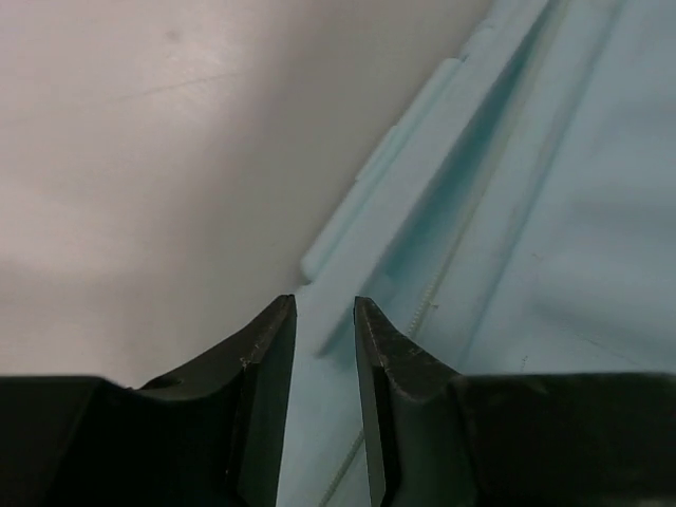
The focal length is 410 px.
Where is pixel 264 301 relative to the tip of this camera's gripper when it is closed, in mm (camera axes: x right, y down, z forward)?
(-38, 11, 94)

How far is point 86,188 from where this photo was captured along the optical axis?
0.18 metres

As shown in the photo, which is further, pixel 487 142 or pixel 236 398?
pixel 487 142

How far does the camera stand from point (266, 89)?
0.712 ft

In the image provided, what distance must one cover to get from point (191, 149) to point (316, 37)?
9.4cm

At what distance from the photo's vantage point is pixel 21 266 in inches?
6.98

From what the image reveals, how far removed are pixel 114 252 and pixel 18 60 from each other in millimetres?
85

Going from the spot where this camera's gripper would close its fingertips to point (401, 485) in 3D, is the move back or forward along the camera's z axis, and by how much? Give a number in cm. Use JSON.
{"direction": "back", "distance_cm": 8.5}

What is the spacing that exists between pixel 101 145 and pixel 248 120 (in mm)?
71

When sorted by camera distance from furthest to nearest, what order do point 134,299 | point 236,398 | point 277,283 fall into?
point 277,283 > point 134,299 > point 236,398

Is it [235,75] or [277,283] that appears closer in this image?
[235,75]

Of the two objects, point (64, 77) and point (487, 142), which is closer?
point (64, 77)

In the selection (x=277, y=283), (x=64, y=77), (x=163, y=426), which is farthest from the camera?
(x=277, y=283)

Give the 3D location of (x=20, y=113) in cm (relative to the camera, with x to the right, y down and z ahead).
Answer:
(-12.9, -5.8, 16.6)

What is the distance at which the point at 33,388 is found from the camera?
1.28 inches

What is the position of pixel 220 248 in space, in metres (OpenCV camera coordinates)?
(-0.063, -0.004, 0.221)

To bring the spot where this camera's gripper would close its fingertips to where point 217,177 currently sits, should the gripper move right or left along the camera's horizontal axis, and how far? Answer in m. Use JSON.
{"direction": "left", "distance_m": 0.057}

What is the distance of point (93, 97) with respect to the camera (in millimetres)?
177

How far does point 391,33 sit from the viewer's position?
25.1 cm

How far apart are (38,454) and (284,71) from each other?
0.22m

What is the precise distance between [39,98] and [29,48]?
0.061 ft

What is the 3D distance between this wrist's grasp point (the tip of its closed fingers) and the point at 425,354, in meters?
0.06

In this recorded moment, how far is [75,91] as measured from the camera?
173 millimetres

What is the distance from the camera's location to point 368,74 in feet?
0.81

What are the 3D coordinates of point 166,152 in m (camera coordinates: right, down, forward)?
(-0.083, -0.050, 0.197)

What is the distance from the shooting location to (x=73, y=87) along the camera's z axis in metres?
0.17

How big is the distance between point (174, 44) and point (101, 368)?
0.526ft
